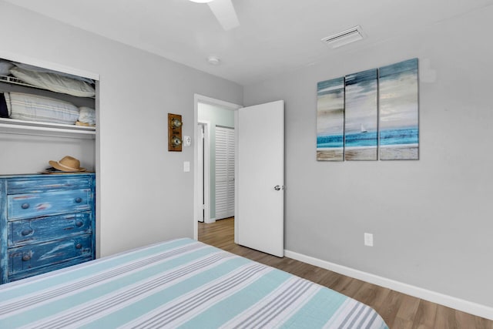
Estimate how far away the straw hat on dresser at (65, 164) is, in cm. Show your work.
Edge pixels: (48, 163), (80, 163)
Real span ≈ 30.0 cm
Span in pixels = 80 - 48 = 32 px
Focal length ≈ 250 px
Distance from the camera = focal length * real span / span in pixels = 250 * 30.0 / 32 = 234.4 cm
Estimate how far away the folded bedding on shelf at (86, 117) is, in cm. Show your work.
Edge pixels: (89, 107), (89, 125)
Real span ≈ 17.3 cm
Span in pixels = 125 - 107 = 18 px
Distance from the camera = focal length * real span / span in pixels = 250 * 17.3 / 18 = 240.3 cm
